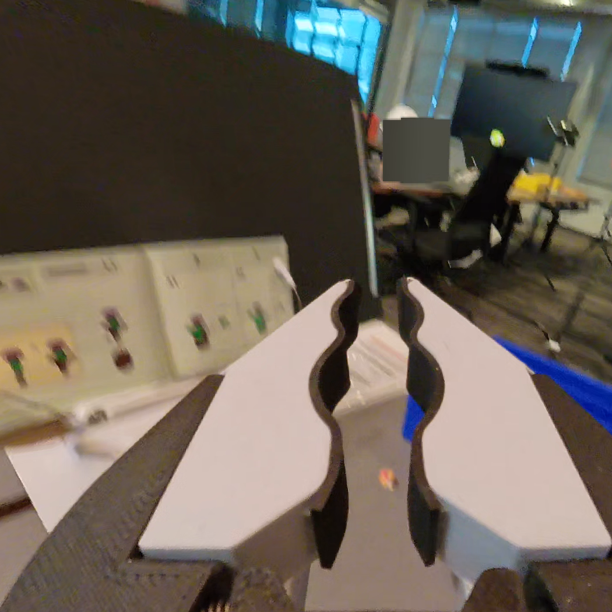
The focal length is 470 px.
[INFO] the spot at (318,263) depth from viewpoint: 49.9 centimetres.
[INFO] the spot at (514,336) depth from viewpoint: 267.9 centimetres.
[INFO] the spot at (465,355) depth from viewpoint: 9.5 centimetres.
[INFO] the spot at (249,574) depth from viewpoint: 6.1 centimetres.
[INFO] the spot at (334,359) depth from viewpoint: 10.1 centimetres.
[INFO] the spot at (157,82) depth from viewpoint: 39.3 centimetres.
